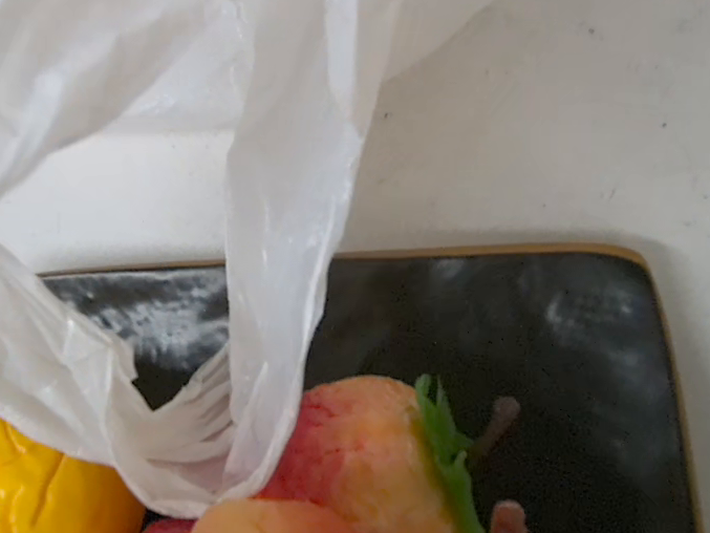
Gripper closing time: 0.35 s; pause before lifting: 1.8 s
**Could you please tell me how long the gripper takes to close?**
The gripper takes 0.35 s to close.

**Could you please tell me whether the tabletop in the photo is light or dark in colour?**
The tabletop is light in colour.

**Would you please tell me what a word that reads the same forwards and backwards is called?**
A palindrome

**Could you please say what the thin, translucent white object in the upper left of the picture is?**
It is a plastic bag.

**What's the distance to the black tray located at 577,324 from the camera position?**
~19.7 centimeters

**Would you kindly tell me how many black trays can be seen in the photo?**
There is one black tray.

